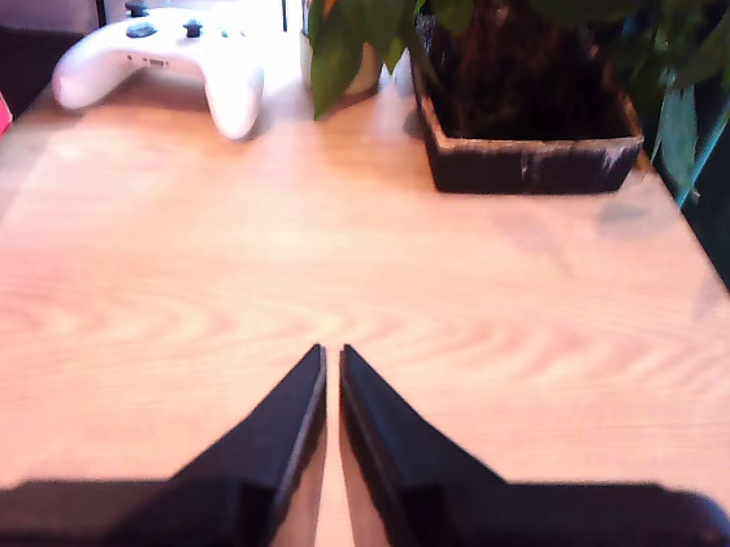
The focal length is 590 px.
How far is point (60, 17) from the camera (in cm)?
51.3
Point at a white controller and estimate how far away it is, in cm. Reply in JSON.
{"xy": [160, 39], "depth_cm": 42.9}
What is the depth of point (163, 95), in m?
0.465
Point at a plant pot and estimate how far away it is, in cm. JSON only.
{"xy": [465, 164], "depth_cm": 35.6}
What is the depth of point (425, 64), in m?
0.368
